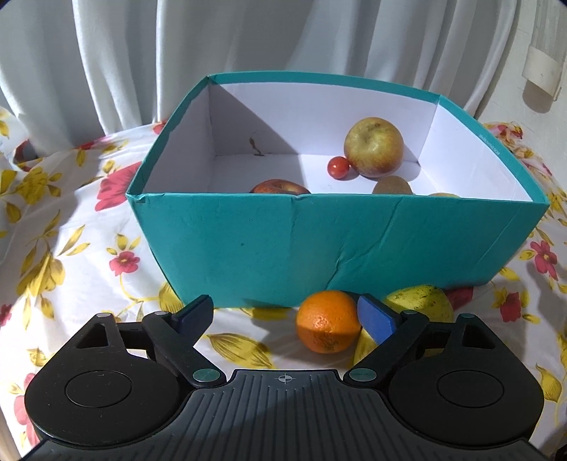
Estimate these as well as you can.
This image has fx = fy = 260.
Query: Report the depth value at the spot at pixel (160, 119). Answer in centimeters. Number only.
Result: 35.5
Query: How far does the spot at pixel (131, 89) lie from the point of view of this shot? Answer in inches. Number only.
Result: 11.8
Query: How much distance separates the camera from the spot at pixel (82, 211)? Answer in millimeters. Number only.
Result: 249
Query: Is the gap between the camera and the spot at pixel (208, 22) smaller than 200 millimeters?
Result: no
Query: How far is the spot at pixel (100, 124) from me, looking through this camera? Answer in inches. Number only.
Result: 12.8
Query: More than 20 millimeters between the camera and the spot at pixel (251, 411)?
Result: yes
